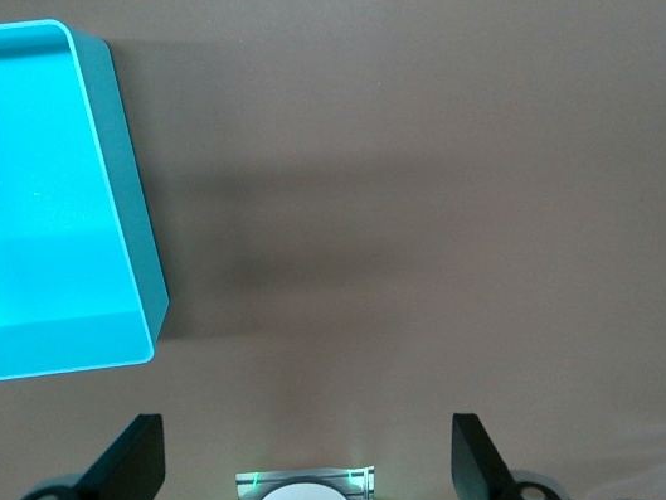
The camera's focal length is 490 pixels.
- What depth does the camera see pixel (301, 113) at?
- around 20.2 inches
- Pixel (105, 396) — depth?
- around 24.9 inches
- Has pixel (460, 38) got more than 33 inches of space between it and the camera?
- nope
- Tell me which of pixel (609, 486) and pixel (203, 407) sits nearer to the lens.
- pixel (203, 407)
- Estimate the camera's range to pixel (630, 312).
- around 25.0 inches
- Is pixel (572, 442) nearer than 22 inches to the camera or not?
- nope
